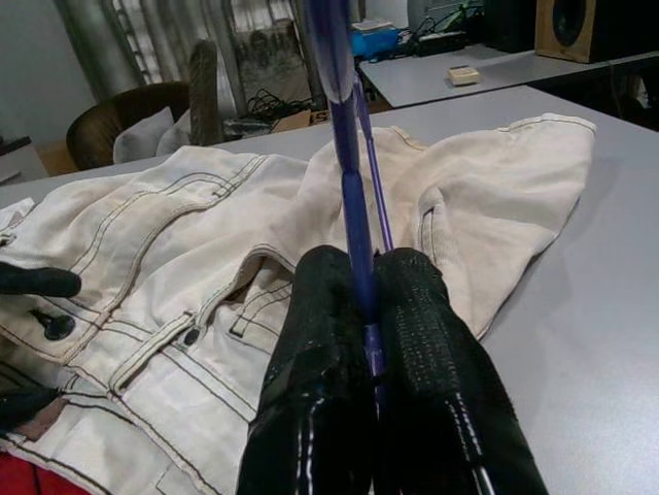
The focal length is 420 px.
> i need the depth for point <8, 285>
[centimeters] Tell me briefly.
Point <8, 285> is at a depth of 22.8 cm.
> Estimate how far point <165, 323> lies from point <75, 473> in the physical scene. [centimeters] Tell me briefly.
The direct distance between point <75, 473> and point <165, 323> works out to 7.6 cm.
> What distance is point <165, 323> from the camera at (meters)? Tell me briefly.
From the lens, point <165, 323> is about 0.226 m away.
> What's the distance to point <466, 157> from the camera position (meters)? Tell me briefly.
Measured from the camera, point <466, 157> is 0.371 m away.
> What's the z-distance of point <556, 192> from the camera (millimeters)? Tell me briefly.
Point <556, 192> is at a depth of 295 mm.
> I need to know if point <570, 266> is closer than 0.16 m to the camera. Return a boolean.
false
